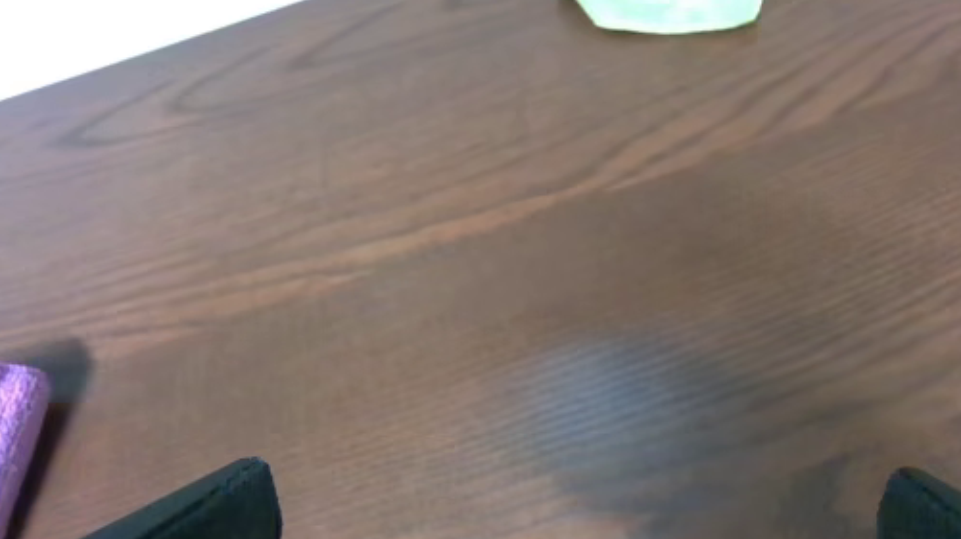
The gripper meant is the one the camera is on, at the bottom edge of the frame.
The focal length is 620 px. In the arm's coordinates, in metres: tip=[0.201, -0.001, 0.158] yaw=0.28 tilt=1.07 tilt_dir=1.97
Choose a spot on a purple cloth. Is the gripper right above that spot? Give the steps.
Purple cloth: at (4, 386)
Spot straight below the gripper: below the picture
Offset right in the picture ≈ -0.325 m
Offset up in the picture ≈ 0.113 m
Picture right, in the arm's axes = (cos(yaw), sin(yaw)) = (cos(0.28), sin(0.28)) = (0.961, 0.276)
Picture up, in the arm's axes = (-sin(yaw), cos(yaw)) = (-0.276, 0.961)
Move = offset right × picture right + offset up × picture up = -0.325 × (0.961, 0.276) + 0.113 × (-0.276, 0.961) = (-0.344, 0.019) m
New position = tip + move = (0.201, -0.001) + (-0.344, 0.019) = (-0.143, 0.018) m
Distance to move = √((-0.344)² + 0.019²) = 0.345 m
Lined up (within 0.02 m)? 0.345 ≥ 0.02, so no
